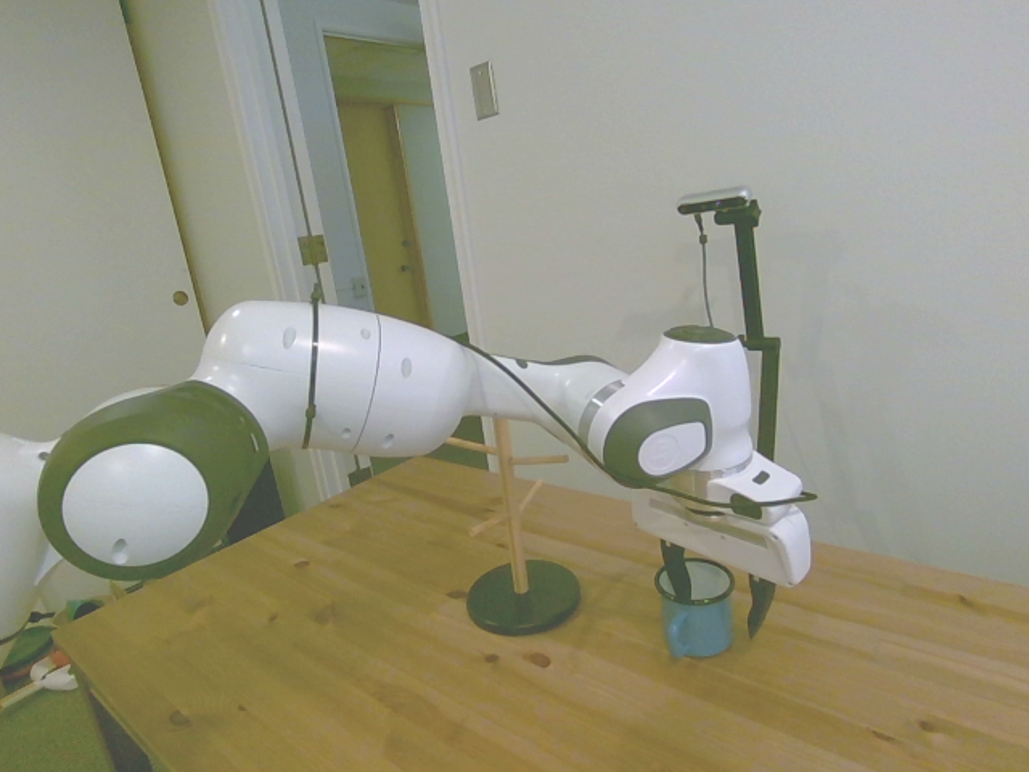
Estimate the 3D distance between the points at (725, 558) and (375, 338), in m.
0.439
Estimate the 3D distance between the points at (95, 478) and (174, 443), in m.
0.040
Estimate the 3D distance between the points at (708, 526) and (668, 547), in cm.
8.1
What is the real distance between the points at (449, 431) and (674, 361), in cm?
22.1
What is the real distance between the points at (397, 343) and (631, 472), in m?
0.238
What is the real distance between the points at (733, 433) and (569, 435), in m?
0.154
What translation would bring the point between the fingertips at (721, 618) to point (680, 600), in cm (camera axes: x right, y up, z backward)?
-4.0, 1.3, -2.3
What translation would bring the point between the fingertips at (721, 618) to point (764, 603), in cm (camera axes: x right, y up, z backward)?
2.5, 3.8, 6.3
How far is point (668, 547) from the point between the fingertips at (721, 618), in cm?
9.9
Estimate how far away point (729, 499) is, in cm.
60.7
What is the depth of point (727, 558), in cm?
66.0
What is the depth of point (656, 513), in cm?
71.3
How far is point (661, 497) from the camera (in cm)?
69.8
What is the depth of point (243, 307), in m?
0.428
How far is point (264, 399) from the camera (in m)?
0.414
